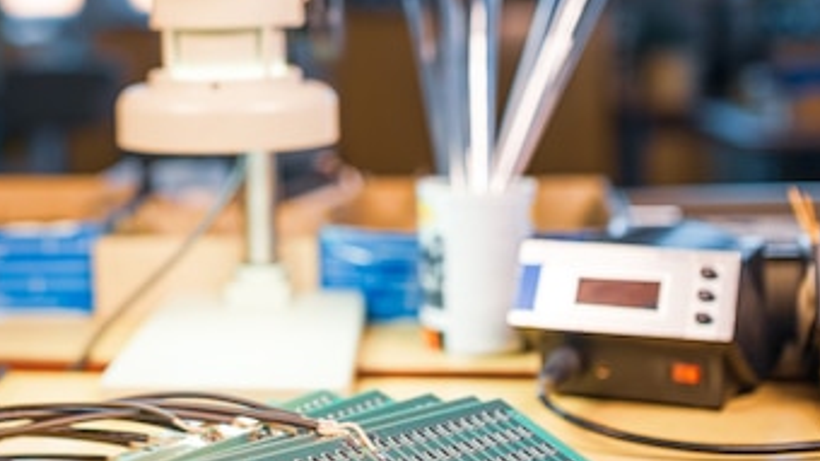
- Please tell me the depth of the white microscope body at column 220, row 30 as seen from the camera.
- 119.3 centimetres
- Please tell me the depth of the white plastic cup at column 471, row 261 as seen from the camera.
- 119.6 centimetres
- How wide is the white plastic cup at column 471, row 261, so I know how far to open the claw?
- 5.6 centimetres
- how big is the white plastic cup at column 471, row 261 lengthwise
- 9.2 centimetres
- How far would I have to move to get from the white plastic cup at column 471, row 261 to the white microscope body at column 220, row 30 in a straight line?
- 19.3 centimetres
